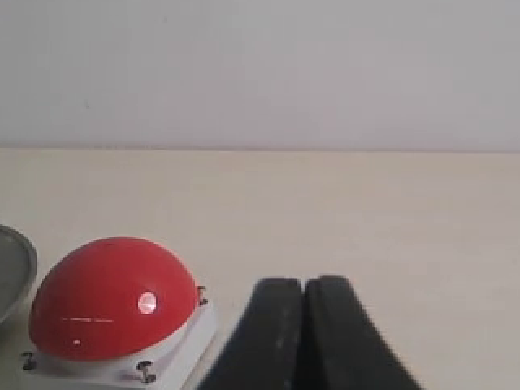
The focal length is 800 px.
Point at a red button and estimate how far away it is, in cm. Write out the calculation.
Position in the image: (119, 294)
Opposite edges: (29, 321), (190, 275)
Size in the image = √((190 − 29)² + (321 − 275)²) = 167 px
Physical size ≈ 8.8 cm
Depth = focal length × physical size / size in the image = 800 × 8.8 / 167 = 42.2 cm
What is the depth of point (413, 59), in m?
0.68
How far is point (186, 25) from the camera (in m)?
0.70
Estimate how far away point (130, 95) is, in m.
0.74
